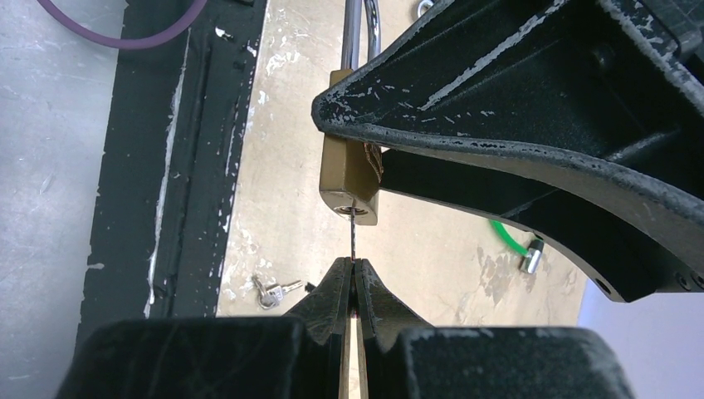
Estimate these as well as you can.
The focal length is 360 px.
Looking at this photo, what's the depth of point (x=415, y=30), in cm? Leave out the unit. 10.8
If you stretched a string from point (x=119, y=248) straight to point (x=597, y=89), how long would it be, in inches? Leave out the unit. 13.9
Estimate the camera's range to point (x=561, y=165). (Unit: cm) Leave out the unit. 8.3
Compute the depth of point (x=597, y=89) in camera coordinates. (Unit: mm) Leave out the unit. 89
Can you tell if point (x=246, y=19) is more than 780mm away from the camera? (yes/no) No
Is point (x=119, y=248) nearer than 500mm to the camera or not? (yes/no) Yes
